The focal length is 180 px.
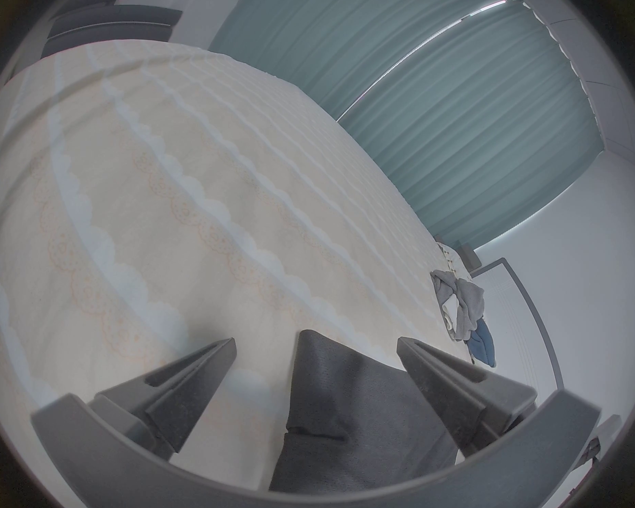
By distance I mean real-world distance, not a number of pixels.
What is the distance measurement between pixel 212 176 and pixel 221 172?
0.012 m

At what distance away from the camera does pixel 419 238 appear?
25.57 inches

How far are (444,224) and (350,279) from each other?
5.462ft

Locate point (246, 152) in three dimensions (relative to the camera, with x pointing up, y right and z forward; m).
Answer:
(0.116, -0.081, 0.176)

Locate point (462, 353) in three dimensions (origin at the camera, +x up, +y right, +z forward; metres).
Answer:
(-0.313, 0.458, 0.413)

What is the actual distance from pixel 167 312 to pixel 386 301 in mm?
228

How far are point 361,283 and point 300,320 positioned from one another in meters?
0.101

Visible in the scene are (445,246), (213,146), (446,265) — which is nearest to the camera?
(213,146)

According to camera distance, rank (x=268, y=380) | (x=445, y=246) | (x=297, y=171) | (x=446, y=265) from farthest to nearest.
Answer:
(x=445, y=246) > (x=446, y=265) > (x=297, y=171) > (x=268, y=380)

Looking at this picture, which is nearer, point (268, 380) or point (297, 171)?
point (268, 380)

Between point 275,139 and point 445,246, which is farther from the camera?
point 445,246

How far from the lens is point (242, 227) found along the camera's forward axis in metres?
0.128

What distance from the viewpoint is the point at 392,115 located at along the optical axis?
1.033m

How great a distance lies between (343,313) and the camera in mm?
157

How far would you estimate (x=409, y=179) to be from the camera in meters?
1.272

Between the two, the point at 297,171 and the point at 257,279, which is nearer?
the point at 257,279

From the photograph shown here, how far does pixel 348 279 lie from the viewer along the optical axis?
0.188 m

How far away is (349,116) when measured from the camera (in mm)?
1119

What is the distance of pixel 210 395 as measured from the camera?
0.189ft

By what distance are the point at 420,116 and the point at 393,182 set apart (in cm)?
55.8

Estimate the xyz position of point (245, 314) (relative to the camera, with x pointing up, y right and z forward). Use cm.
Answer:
(-3.7, -4.4, 9.9)

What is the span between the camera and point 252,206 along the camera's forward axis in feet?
0.476

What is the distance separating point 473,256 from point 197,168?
1860mm
